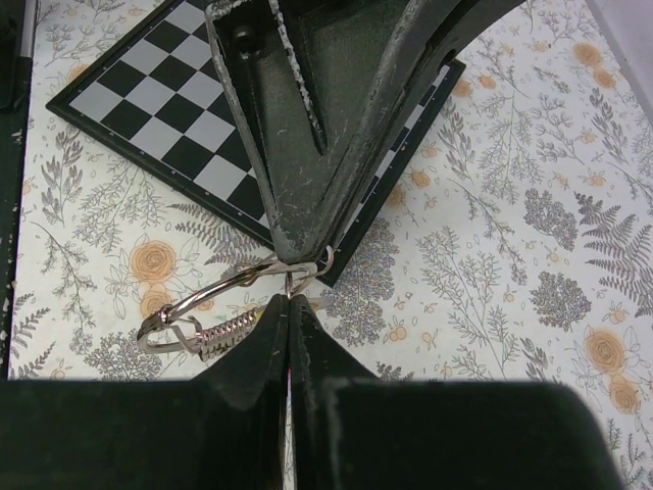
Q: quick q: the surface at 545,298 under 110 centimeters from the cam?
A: yep
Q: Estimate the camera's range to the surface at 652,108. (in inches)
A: Close to 23.0 inches.
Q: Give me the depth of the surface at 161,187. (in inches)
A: Looks like 16.0 inches.
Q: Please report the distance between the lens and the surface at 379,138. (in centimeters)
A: Depth: 13.7 centimeters.
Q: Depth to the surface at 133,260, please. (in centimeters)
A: Roughly 37.6 centimeters from the viewpoint.
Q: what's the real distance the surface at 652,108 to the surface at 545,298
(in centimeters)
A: About 32.8 centimeters apart.
